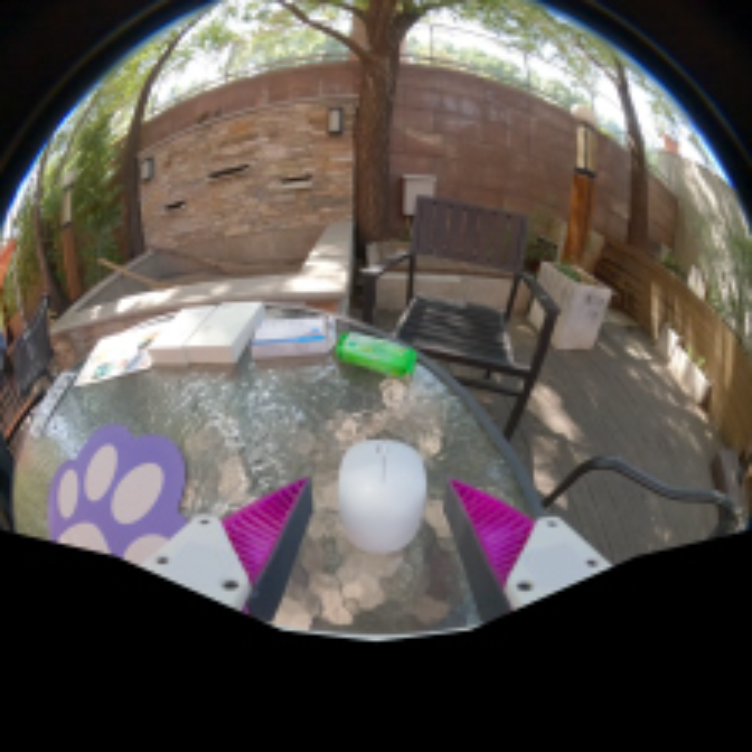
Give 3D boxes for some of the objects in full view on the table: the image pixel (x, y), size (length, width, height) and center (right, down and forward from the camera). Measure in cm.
1. white computer mouse: [381, 485]; [8.2, 6.1, 3.5]; [0.3, 8.7, 19.9] cm

